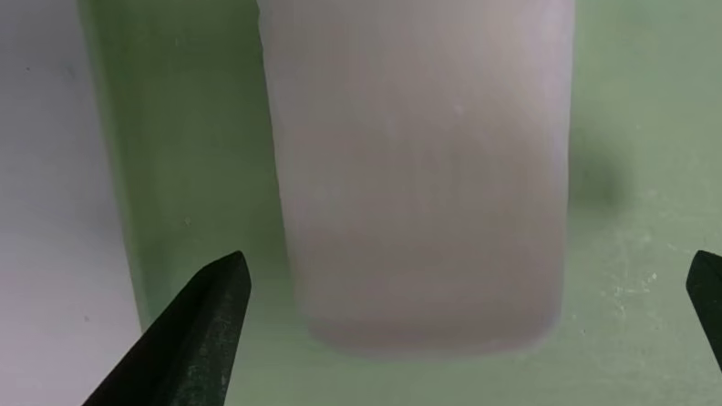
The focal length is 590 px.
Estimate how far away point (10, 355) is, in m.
0.163
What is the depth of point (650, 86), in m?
0.136
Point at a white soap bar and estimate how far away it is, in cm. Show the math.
Pixel: (418, 50)
Opposite edges: (276, 160), (567, 160)
Apparent size = 567 - 276 = 291 px
Actual size ≈ 5.8 cm
Depth = focal length · actual size / apparent size = 590 · 5.8 / 291 = 11.8 cm
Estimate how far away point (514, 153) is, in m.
0.114
